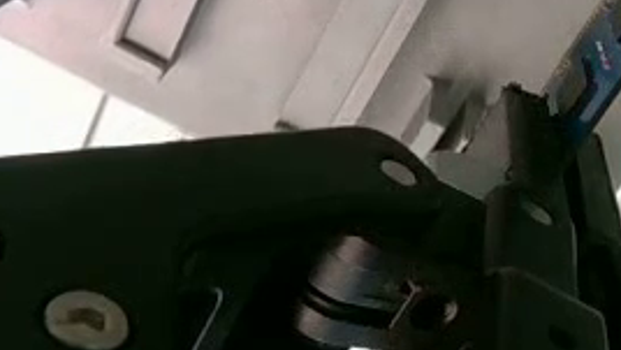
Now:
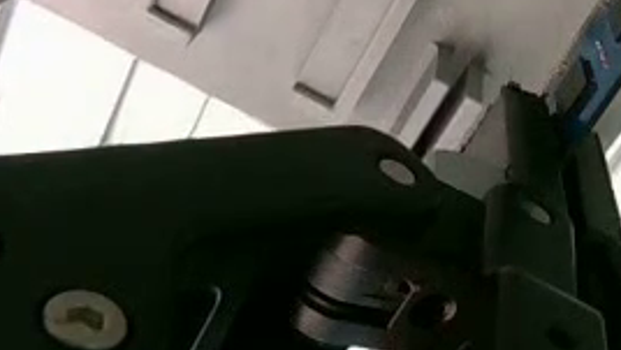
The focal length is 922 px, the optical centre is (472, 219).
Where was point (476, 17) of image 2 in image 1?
[473, 49]
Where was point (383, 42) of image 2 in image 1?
[373, 78]
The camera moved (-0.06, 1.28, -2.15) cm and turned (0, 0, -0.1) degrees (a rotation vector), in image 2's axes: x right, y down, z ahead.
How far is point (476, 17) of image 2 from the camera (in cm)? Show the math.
Match in image 1: (473, 49)
Lens distortion: small
Without the rotation = (473, 49) rotated by (0, 0, 0.1) degrees = (473, 49)
Parallax in y = 49 - 17 = 32 px
Pixels from centre = 49 - 219 = -170 px
Depth = (focal length × move down - pixels from centre × move ahead) / parallax = (922 × 1.28 - (-170) × (-2.15)) / 32 = (1180.16 - 365.5) / 32 = 814.66 / 32 = 25.5 cm
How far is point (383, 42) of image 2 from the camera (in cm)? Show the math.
Match in image 1: (373, 78)
Lens distortion: small
Without the rotation = (373, 78) rotated by (0, 0, 0.1) degrees = (373, 78)
Parallax in y = 78 - 42 = 36 px
Pixels from centre = 78 - 219 = -141 px
Depth = (focal length × move down - pixels from centre × move ahead) / parallax = (922 × 1.28 - (-141) × (-2.15)) / 36 = (1180.16 - 303.15) / 36 = 877.01 / 36 = 24.4 cm
